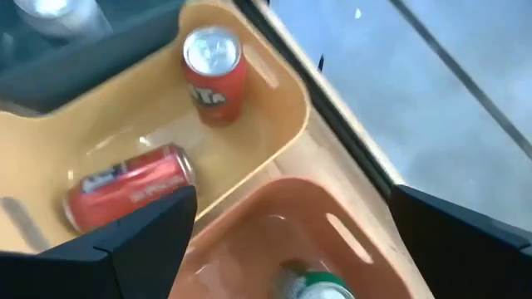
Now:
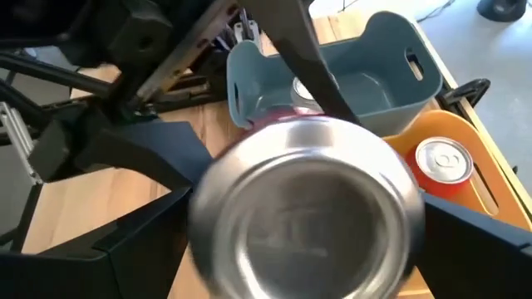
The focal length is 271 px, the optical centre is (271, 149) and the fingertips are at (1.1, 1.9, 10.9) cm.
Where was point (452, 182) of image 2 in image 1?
[226, 72]
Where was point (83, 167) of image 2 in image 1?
out of view
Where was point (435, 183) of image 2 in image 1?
[213, 79]
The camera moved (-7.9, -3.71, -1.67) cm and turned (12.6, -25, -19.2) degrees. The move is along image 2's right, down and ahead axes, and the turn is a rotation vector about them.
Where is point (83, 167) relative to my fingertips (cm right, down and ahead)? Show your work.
Match in image 1: out of view, so can't triangulate
Depth ≈ 12.0 cm
Right of the camera = (x - centre x) × depth / focal length = (83 - 271) × 12.0 / 271 = -8.3 cm
Down from the camera = (y - centre y) × depth / focal length = (167 - 149) × 12.0 / 271 = 0.8 cm
Offset = (right, down, depth) - fingertips = (-8.3, 0.8, 12.0) - (1.1, 1.9, 10.9) = (-9.4, -1.1, 1.1) cm
Would closing now pinch that exact spot? no
